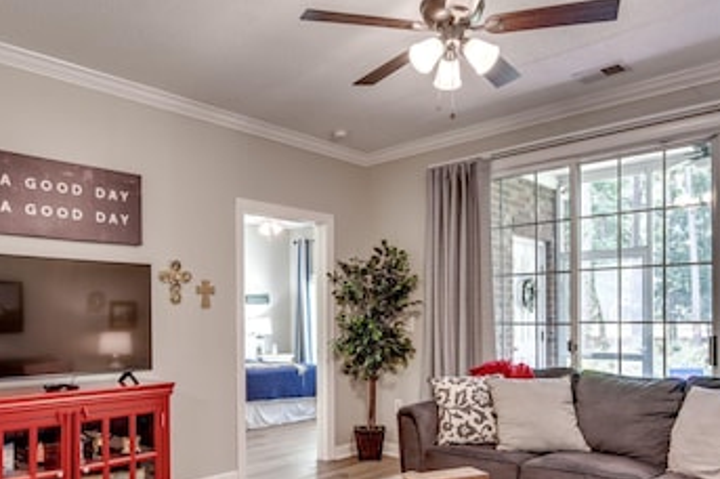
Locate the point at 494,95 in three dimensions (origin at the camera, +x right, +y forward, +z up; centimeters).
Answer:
(94, 446, 100)

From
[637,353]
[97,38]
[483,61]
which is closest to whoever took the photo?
[483,61]

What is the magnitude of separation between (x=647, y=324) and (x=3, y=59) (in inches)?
171

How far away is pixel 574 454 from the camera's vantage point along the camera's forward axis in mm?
3272

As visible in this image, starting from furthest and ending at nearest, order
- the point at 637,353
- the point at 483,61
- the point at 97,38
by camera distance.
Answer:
the point at 637,353, the point at 97,38, the point at 483,61

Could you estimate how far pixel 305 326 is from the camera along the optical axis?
986 centimetres

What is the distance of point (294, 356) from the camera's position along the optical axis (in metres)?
9.78

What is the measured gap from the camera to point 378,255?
5.51m

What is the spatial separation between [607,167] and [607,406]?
1837 mm

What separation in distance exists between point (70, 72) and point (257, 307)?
6.71 meters

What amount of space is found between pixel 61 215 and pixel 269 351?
21.4ft

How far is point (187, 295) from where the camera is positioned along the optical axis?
4.31m

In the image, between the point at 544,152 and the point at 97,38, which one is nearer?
the point at 97,38

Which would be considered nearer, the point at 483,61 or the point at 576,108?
the point at 483,61

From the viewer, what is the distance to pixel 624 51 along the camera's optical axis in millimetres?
3774

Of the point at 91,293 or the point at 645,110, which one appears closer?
the point at 91,293

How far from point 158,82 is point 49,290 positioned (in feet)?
5.06

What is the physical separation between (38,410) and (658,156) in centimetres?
412

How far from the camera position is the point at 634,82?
13.9 ft

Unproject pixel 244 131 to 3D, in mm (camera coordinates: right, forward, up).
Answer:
(-902, 4836, 822)

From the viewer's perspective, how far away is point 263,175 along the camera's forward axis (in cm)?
497

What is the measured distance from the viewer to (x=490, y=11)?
10.8 feet

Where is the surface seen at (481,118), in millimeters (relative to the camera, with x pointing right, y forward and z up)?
(955, 4970, 934)
